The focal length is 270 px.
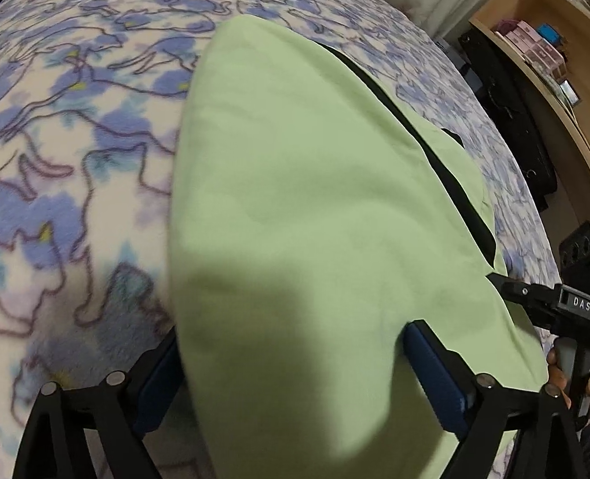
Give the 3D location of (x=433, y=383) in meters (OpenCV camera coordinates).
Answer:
(0.049, 0.050, 0.077)

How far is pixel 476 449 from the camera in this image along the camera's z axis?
0.04 meters

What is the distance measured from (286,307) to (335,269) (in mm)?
25

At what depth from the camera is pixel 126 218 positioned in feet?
0.37

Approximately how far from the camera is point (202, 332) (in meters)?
0.08

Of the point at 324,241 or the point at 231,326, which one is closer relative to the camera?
the point at 231,326

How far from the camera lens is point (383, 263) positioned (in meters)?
0.12

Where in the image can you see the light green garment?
[299, 197]

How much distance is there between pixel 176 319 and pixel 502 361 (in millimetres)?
207

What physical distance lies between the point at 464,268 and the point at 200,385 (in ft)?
0.57

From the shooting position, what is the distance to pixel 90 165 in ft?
0.37

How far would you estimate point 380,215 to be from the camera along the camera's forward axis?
0.13 metres

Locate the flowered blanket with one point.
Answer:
(49, 136)

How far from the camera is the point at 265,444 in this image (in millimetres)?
71

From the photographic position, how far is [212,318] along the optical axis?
81 millimetres

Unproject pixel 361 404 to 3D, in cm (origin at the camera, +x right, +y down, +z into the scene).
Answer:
(2.5, 6.1, 8.5)

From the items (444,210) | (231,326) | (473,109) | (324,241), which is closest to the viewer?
(231,326)

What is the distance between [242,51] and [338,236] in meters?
0.12
